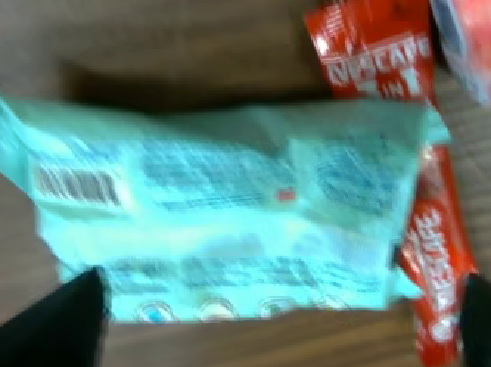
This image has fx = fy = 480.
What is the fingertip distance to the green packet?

4.1cm.

